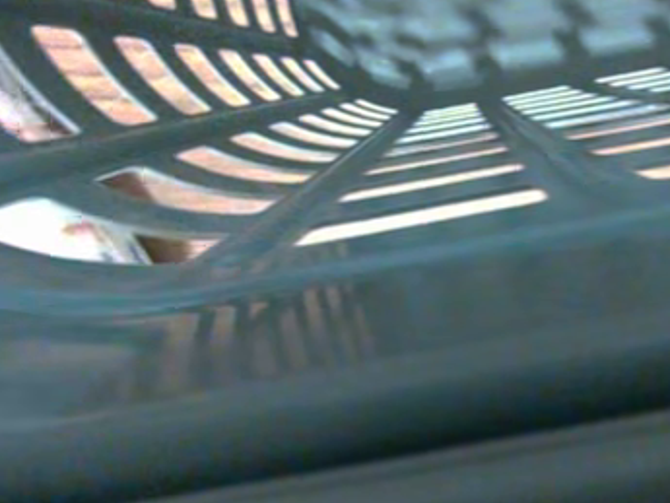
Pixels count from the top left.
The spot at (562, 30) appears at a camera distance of 0.250 m.
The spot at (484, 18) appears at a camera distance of 0.256 m.
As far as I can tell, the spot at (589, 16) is 0.247 m from the camera.
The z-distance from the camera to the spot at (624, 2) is 0.243 m.
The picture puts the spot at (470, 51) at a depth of 0.260 m.
